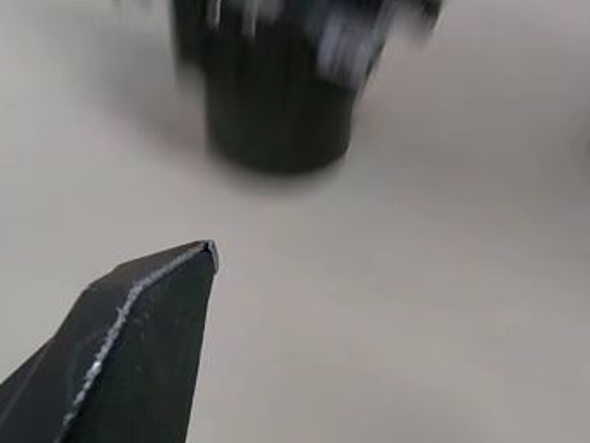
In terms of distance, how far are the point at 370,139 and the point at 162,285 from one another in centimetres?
15.7

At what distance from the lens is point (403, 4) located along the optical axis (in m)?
0.178

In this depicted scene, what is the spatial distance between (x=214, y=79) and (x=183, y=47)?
0.041ft

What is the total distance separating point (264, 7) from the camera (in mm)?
173

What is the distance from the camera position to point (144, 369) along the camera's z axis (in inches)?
2.99

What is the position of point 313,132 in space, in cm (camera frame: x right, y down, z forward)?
(0.6, -2.6, 20.2)

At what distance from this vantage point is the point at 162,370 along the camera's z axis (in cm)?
8.1

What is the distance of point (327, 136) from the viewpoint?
0.677 feet

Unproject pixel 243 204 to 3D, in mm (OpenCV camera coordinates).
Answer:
(-15, -5, 210)

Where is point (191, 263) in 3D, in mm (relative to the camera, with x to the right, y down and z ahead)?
(-13, 5, 93)

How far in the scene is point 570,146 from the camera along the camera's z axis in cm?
23.1

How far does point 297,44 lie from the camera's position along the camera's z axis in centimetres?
17.4

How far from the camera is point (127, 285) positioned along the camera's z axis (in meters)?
0.078

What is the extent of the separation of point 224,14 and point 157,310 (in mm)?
116

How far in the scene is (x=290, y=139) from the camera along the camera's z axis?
202 mm
